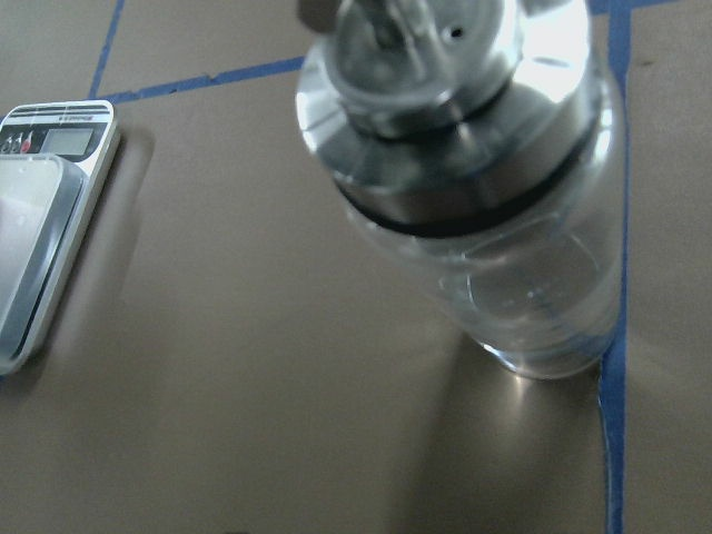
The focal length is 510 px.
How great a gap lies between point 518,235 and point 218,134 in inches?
11.54

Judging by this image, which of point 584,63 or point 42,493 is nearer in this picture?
point 584,63

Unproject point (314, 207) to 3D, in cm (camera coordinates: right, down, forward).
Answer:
(-2.5, -3.3, 29.6)

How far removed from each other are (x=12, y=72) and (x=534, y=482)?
1.877 feet

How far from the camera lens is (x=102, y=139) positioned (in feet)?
1.194

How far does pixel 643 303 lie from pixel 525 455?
7.9 cm

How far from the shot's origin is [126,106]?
1.314 ft

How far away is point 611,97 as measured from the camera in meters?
0.242

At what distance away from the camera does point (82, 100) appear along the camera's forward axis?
43.1 centimetres

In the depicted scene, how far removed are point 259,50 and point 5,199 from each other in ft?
0.692

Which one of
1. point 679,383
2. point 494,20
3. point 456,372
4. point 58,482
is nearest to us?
point 494,20

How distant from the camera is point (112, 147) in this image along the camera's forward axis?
0.375 m

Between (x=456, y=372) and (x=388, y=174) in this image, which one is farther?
(x=456, y=372)

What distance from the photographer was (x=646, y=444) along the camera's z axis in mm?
195

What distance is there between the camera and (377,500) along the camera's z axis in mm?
230

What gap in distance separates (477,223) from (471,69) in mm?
26

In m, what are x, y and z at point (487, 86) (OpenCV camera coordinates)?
(0.019, -0.026, 0.075)

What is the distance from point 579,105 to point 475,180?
2.0 centimetres

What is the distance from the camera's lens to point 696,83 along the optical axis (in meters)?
0.228

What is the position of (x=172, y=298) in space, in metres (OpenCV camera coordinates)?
(-0.114, 0.021, 0.319)

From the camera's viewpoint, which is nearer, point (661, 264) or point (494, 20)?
point (494, 20)

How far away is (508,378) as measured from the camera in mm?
223

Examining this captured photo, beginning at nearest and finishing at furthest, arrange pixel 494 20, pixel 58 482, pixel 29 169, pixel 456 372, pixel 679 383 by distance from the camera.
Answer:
1. pixel 494 20
2. pixel 679 383
3. pixel 456 372
4. pixel 58 482
5. pixel 29 169
